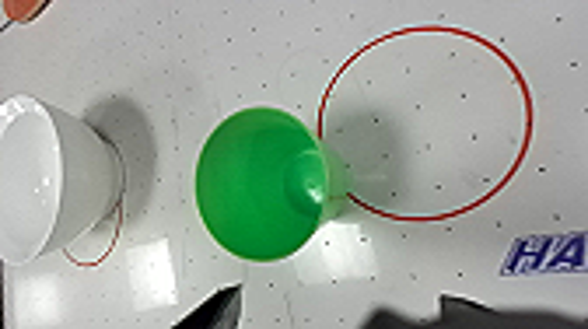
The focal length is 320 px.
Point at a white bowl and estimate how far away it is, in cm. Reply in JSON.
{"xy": [61, 162], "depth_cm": 23.9}
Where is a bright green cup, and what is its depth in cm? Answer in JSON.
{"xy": [271, 176], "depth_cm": 22.2}
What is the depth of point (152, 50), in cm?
31.1
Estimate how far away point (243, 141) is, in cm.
18.9
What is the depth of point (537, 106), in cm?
17.0
